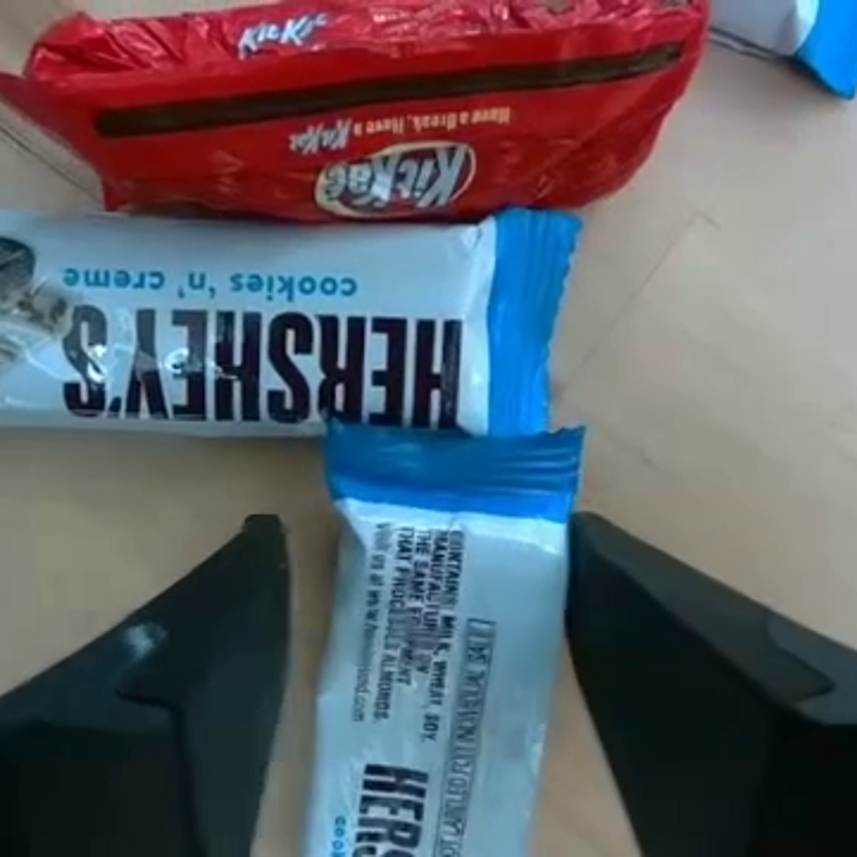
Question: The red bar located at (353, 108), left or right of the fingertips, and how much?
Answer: 1.2 cm to the left

